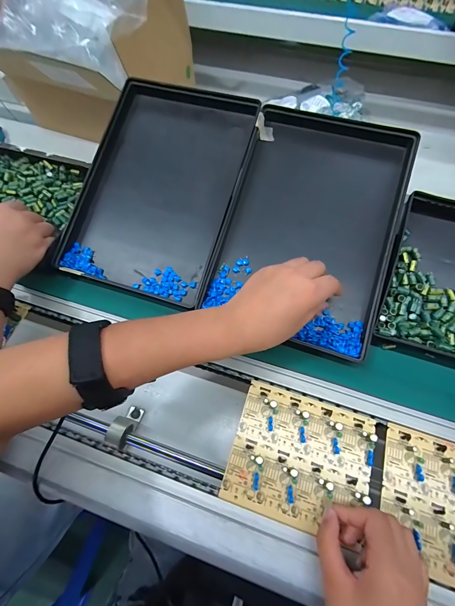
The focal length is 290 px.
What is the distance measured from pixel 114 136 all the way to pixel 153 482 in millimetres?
430

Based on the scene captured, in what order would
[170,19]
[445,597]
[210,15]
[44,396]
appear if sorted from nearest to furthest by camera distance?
1. [44,396]
2. [445,597]
3. [170,19]
4. [210,15]

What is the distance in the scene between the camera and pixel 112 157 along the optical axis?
1.329 ft

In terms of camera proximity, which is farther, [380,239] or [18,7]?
[18,7]

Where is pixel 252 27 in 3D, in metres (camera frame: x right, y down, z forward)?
(0.056, -0.610, 0.644)

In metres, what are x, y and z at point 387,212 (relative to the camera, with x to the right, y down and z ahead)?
(0.197, -0.111, 0.357)

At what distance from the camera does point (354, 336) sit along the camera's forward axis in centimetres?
32.6

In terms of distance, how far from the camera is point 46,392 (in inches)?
7.68

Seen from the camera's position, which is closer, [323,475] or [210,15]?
[323,475]

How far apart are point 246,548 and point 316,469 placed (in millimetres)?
96

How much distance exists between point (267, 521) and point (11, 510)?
13.86 inches

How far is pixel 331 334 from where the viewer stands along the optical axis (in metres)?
0.330

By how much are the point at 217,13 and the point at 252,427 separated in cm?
79.3

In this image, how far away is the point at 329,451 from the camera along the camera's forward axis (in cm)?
30.1

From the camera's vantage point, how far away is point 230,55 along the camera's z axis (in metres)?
0.681

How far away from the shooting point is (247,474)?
29.4 centimetres

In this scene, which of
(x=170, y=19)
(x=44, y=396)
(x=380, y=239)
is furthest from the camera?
(x=170, y=19)

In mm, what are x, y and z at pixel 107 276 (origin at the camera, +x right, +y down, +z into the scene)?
(-158, -34, 381)

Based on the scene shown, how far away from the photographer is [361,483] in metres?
0.290

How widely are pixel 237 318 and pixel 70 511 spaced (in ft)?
1.485

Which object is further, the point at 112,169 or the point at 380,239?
the point at 112,169

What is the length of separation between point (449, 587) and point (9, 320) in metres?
0.530

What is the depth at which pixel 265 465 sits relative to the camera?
297 mm
